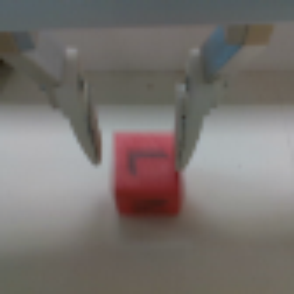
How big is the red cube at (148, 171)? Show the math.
Physical size ≈ 4.1 cm
Opposite edges: (148, 134), (148, 211)
Size in pixels = 211 − 134 = 77 px
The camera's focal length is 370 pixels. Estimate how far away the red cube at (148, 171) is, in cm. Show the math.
Depth = focal length × physical size / size in pixels = 370 × 4.1 / 77 = 19.7 cm
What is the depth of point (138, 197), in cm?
18.9
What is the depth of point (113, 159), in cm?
19.1
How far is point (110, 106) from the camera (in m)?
0.264
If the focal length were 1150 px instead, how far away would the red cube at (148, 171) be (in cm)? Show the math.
Depth = focal length × physical size / size in pixels = 1150 × 4.1 / 77 = 61.2 cm
